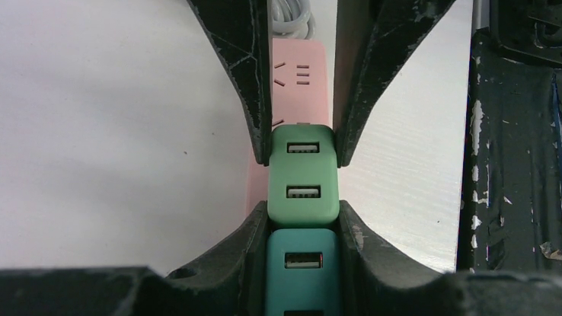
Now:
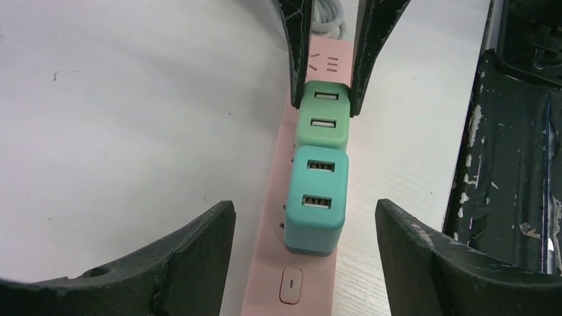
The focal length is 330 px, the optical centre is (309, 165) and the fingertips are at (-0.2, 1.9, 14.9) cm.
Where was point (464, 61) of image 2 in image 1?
[455, 42]
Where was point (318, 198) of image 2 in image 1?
[305, 313]
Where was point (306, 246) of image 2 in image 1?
out of view
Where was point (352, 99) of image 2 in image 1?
[339, 150]
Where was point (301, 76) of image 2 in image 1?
[265, 130]
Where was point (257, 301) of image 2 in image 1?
out of view
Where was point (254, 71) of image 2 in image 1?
[210, 89]
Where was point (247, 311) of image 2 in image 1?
out of view
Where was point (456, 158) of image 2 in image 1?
[461, 171]
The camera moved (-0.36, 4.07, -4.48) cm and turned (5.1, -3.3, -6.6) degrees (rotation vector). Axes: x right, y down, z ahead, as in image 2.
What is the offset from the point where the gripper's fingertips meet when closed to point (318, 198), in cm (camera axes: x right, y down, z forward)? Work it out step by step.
Match in image 1: (305, 313)
Lens distortion: small
With the camera's turn undone = (305, 313) rotated by (-5.1, 3.3, 6.6) degrees = (305, 349)
Parallax in y = 349 - 198 = 151 px
Pixels from centre = 349 - 165 = 184 px
Depth = (focal length * move down - pixels from centre * move ahead) / parallax = (330 * 4.07 - 184 * (-4.48)) / 151 = (1343.1 - (-824.32)) / 151 = 2167.42 / 151 = 14.4 cm
Right of the camera = (x - centre x) * depth / focal length = (318 - 309) * 14.4 / 330 = 0.4 cm
Down from the camera = (y - centre y) * depth / focal length = (198 - 165) * 14.4 / 330 = 1.4 cm
Offset = (right, down, depth) - fingertips = (0.4, 1.4, 14.4) - (-0.2, 1.9, 14.9) = (0.6, -0.5, -0.5) cm
Between the fingers? yes
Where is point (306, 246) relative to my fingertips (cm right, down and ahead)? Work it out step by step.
Match in image 1: out of view, so can't triangulate
Depth by eye ~ 15.5 cm
Right of the camera = (x - centre x) * depth / focal length = (306 - 309) * 15.5 / 330 = -0.1 cm
Down from the camera = (y - centre y) * depth / focal length = (246 - 165) * 15.5 / 330 = 3.8 cm
Offset = (right, down, depth) - fingertips = (-0.1, 3.8, 15.5) - (-0.2, 1.9, 14.9) = (0.1, 1.9, 0.6) cm
Between the fingers? maybe
